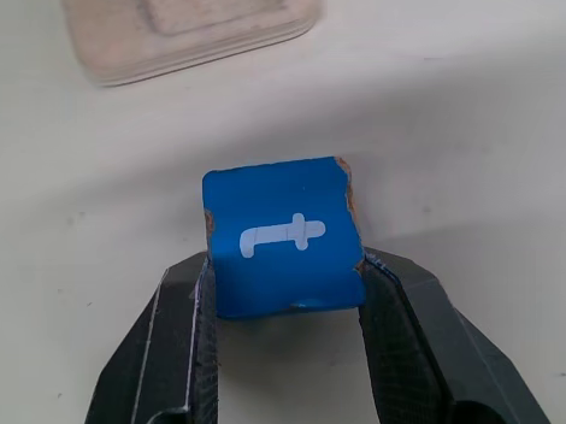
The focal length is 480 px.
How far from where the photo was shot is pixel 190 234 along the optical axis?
0.107 m

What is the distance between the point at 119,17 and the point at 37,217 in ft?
0.177

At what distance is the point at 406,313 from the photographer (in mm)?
73

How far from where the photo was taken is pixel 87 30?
0.116 meters

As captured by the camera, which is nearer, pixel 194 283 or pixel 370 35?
pixel 194 283

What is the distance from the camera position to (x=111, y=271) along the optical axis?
0.101 meters

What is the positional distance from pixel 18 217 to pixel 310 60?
0.259ft

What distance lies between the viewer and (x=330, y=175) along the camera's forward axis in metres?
0.101

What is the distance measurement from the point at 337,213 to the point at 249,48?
0.051 m

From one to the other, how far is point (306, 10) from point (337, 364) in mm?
87

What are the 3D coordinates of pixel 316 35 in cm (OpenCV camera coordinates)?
(0.8, -4.5, 12.3)

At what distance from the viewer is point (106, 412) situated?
0.058m

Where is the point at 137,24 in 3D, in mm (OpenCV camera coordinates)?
(-36, -47, 117)

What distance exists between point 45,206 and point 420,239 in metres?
0.086

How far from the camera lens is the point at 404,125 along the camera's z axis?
11.9cm

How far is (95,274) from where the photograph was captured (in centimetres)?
10.0

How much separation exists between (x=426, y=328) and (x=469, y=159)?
0.061m

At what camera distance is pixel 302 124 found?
0.382ft

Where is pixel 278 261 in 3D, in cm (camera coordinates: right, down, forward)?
(-0.1, 1.0, 9.3)

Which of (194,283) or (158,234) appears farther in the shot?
(158,234)
